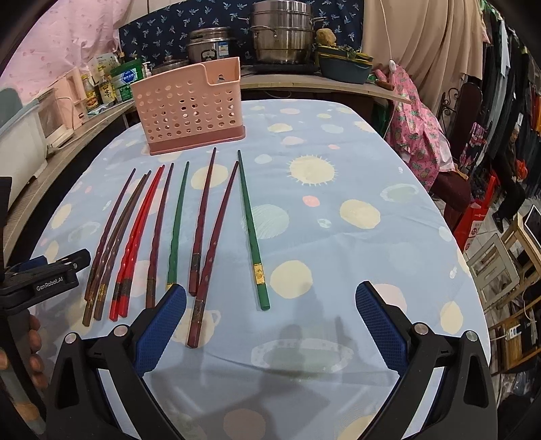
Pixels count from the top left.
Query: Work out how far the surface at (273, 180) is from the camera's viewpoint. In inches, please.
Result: 10.1 in
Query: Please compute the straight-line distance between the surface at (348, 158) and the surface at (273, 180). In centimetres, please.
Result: 12.6 cm
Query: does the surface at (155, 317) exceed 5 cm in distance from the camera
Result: Yes
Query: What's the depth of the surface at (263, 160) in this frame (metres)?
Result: 0.287 m
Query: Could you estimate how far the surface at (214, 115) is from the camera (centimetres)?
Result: 29.8 cm
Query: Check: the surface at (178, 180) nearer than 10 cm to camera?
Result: No
